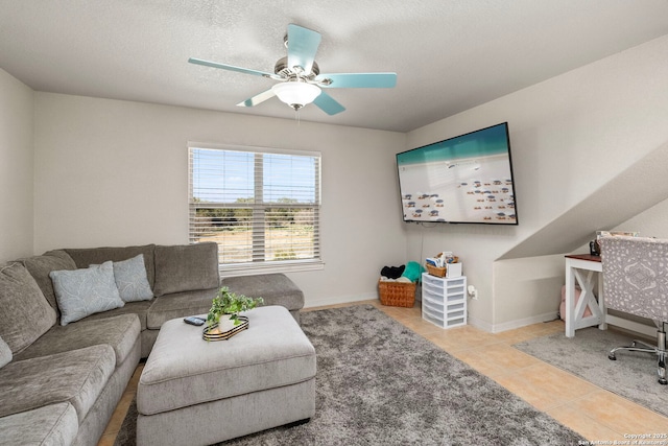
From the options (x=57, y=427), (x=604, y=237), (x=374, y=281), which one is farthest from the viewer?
(x=374, y=281)

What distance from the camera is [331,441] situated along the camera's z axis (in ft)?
5.31

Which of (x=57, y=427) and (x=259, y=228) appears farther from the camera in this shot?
(x=259, y=228)

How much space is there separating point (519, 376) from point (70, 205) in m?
4.31

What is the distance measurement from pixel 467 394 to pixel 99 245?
3594mm

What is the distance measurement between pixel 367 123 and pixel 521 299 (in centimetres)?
277

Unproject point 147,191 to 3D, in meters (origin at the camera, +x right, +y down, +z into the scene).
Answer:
(-2.02, -0.34, 3.27)

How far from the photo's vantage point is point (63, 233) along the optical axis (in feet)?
9.82

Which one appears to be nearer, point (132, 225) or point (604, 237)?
point (604, 237)

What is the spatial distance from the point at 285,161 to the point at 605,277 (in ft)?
11.1

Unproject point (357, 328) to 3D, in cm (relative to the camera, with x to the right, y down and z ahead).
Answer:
(25, 112, 320)

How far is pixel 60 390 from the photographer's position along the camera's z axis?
1.33 meters

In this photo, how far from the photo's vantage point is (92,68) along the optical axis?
7.97 ft

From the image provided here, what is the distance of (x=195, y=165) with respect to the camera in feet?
11.4

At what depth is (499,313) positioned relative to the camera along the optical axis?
3.16 metres

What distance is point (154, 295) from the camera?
9.27ft

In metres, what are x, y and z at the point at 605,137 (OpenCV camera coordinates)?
(2.12, -0.67, 2.34)

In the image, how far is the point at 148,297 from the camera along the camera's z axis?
2.71 metres

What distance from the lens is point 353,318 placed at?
3.52m

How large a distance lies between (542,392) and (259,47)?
3.08 m

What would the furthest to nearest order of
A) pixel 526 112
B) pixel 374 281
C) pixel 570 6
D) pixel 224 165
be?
pixel 374 281
pixel 224 165
pixel 526 112
pixel 570 6

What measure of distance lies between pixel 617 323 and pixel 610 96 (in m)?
2.36

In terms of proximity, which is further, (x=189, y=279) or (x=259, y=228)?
(x=259, y=228)
